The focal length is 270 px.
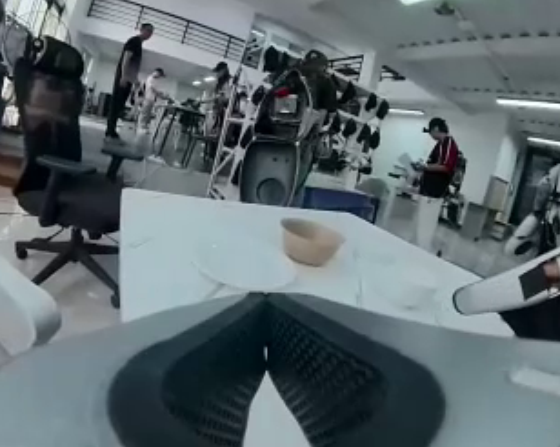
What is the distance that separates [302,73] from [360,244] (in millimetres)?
1110

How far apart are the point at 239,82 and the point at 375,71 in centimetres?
233.2

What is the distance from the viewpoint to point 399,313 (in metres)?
0.377

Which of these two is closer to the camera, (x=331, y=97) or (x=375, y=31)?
(x=331, y=97)

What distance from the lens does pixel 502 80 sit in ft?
11.653

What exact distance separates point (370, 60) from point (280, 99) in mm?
3257

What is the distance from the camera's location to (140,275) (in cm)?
29.5

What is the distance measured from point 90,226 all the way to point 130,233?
2.721ft

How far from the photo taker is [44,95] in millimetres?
873

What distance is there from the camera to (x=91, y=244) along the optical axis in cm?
126.7

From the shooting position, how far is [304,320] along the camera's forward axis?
0.311ft

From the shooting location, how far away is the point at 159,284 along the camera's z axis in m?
0.293

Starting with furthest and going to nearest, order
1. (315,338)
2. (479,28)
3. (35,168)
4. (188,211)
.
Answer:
1. (479,28)
2. (35,168)
3. (188,211)
4. (315,338)

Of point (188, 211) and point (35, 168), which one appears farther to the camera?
point (35, 168)

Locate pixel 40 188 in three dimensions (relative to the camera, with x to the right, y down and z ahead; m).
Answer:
(-1.020, -0.103, 0.936)

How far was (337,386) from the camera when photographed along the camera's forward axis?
81 millimetres

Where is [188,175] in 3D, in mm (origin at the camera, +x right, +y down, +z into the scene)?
(-1081, -545, 3085)

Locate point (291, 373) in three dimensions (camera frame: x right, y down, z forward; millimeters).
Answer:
(5, 56, 100)

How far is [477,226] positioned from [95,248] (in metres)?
5.929

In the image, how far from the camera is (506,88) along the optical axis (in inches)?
149.55

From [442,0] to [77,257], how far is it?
355.0 centimetres

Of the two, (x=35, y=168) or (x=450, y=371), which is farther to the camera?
(x=35, y=168)

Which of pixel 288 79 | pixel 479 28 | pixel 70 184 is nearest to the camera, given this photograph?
pixel 70 184
